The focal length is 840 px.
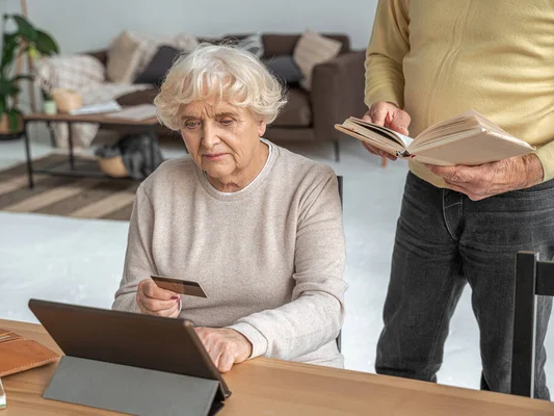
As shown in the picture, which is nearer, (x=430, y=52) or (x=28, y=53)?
(x=430, y=52)

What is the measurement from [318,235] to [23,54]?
6.53 m

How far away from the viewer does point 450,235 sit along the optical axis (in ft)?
5.62

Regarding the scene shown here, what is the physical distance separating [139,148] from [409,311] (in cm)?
350

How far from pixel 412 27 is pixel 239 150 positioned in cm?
44

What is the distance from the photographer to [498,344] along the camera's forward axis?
1.73 meters

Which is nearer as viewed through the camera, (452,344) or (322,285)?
(322,285)

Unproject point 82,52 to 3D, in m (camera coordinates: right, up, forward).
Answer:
(-1.70, 1.36, 7.28)

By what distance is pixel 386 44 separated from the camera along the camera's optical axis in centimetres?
188

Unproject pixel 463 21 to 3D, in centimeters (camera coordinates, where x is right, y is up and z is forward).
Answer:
(36, 36, 164)

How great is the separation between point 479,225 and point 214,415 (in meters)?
0.76

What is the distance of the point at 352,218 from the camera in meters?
4.38

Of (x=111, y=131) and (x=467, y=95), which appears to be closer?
(x=467, y=95)

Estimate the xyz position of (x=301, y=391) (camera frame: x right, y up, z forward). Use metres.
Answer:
(0.04, -0.26, 1.19)

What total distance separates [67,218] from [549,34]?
3.43m

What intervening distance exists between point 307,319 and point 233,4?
5611mm

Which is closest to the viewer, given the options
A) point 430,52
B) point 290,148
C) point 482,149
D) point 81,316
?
point 81,316

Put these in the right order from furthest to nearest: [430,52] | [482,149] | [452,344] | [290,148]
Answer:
[290,148]
[452,344]
[430,52]
[482,149]

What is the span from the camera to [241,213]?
170 centimetres

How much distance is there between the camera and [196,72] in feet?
5.26

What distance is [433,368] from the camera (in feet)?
6.26

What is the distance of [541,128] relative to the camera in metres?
1.62

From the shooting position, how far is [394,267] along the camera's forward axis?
1857 millimetres
